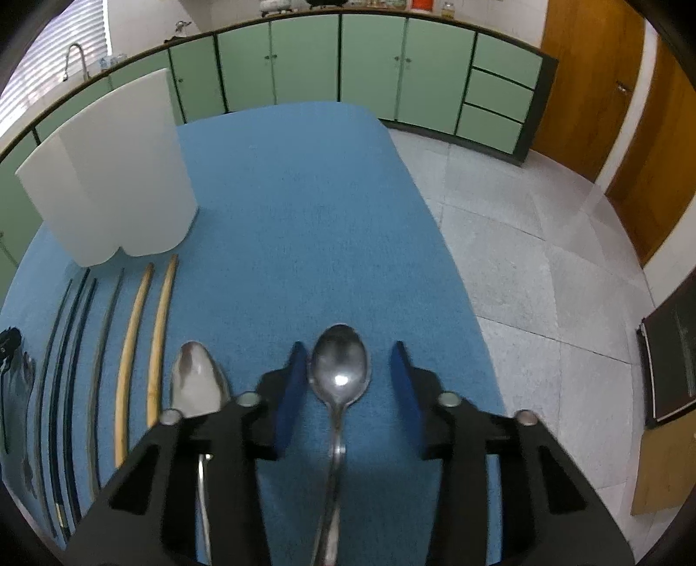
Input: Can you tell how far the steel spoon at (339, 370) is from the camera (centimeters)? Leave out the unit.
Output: 10.9
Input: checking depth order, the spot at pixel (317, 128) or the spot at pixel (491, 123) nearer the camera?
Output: spot at pixel (317, 128)
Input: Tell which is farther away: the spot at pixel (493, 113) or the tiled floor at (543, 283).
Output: spot at pixel (493, 113)
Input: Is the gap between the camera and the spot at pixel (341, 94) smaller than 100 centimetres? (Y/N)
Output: N.
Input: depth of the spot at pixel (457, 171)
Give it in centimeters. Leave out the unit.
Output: 115.4
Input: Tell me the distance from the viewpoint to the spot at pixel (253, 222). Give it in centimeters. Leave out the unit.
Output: 16.8
